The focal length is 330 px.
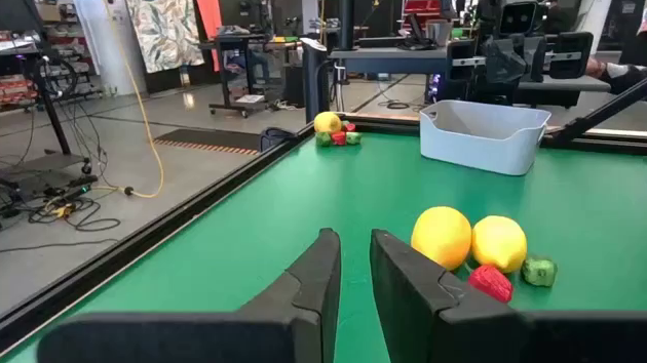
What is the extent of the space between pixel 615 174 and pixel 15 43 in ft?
10.546

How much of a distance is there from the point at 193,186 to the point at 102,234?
70.2 centimetres

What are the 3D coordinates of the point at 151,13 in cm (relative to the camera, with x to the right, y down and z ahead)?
(-272.9, -266.0, 525.9)

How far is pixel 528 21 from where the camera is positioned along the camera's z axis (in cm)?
47.2

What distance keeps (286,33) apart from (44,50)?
9.807 feet

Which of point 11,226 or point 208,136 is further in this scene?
point 208,136

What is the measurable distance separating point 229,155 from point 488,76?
9.357 ft

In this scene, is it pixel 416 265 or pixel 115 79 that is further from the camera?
pixel 115 79

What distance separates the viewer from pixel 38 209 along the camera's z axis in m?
2.372

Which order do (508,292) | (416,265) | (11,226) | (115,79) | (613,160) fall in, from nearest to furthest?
1. (416,265)
2. (508,292)
3. (613,160)
4. (11,226)
5. (115,79)

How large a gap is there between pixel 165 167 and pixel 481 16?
2.899m

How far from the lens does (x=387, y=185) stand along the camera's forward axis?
1.715ft

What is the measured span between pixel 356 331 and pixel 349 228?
153 millimetres

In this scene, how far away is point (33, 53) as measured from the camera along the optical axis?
2356 mm

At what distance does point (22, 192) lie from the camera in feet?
8.506

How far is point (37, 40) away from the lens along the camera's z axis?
7.632ft

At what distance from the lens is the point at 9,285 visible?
1.664 meters

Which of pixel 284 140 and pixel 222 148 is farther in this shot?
pixel 222 148

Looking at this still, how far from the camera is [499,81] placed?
18.79 inches

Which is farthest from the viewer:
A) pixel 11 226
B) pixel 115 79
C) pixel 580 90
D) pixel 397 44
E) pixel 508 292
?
pixel 115 79

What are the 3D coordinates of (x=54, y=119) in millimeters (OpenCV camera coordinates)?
(-2391, -552, 2944)

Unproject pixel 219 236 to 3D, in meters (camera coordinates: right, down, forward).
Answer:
(-0.124, 0.066, 0.396)

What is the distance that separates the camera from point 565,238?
0.375 meters
